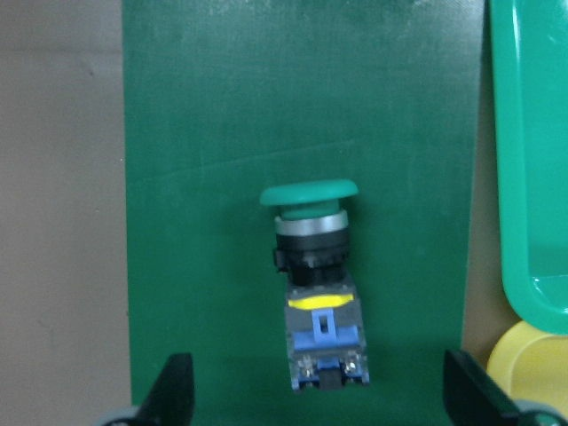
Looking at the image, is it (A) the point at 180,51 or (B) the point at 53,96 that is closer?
(A) the point at 180,51

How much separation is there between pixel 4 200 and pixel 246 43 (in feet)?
0.61

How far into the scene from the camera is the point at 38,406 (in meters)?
0.26

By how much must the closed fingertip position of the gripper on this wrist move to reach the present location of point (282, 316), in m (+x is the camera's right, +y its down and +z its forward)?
(-0.014, -0.014, 0.020)

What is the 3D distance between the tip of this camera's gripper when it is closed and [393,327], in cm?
4.2

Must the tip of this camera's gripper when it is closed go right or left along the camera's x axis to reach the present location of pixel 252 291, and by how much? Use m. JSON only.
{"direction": "left", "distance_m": 0.027}

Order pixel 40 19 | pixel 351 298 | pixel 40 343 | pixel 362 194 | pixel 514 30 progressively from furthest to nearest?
pixel 40 343 > pixel 40 19 > pixel 514 30 > pixel 362 194 > pixel 351 298

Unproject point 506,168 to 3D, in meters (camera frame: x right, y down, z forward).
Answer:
(0.114, -0.022, 0.215)

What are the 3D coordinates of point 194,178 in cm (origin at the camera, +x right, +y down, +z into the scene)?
(-4.0, -1.3, 17.3)

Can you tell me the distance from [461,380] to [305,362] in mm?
53

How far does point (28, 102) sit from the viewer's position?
0.24m

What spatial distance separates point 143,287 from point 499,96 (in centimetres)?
19.8

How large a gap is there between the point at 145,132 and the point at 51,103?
0.368 ft

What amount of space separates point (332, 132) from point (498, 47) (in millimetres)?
109

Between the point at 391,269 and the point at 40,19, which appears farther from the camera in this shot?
the point at 40,19

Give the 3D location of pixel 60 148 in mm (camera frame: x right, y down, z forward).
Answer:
(-137, -37, 245)

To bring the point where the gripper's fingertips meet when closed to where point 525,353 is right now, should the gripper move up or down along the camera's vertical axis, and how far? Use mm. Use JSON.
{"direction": "down", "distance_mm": 29}

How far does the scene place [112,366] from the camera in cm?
25.9

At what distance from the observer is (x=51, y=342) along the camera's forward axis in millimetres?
258

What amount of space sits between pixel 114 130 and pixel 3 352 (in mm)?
160

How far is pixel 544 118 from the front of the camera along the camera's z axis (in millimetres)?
238

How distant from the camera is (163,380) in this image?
124 mm

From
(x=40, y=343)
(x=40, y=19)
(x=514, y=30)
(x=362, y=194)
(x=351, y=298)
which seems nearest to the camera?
(x=351, y=298)

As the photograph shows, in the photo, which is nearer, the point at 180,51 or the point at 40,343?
the point at 180,51

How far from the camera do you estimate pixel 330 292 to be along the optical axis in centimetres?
15.3

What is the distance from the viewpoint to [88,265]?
0.25 m

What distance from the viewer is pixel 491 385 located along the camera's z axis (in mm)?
119
